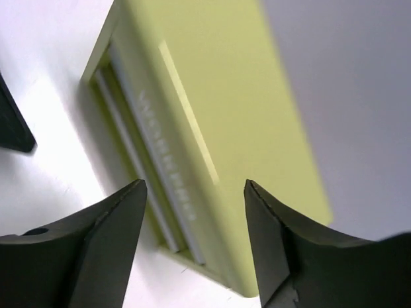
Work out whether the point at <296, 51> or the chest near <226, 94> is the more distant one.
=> point at <296, 51>
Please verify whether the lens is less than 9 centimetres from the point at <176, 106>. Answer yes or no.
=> no
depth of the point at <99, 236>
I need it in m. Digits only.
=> 0.087
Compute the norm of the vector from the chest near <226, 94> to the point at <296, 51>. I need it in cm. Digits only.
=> 29.1
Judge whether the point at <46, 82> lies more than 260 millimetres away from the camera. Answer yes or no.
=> yes
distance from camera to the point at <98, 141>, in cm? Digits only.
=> 36.1
